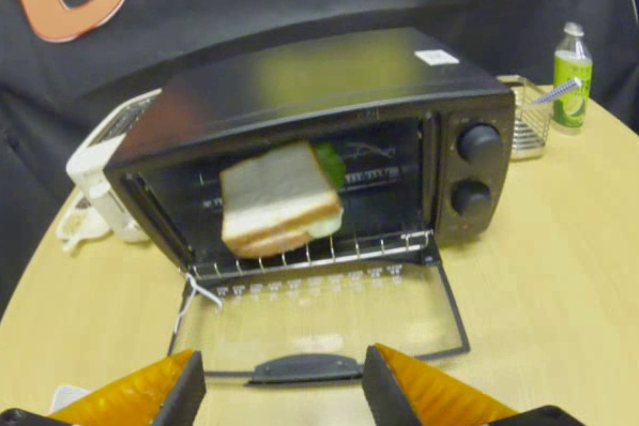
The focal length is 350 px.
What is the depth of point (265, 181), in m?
0.292
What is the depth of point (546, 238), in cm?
29.4
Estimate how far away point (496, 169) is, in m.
0.241
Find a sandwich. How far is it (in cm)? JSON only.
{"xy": [277, 200], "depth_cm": 28.0}
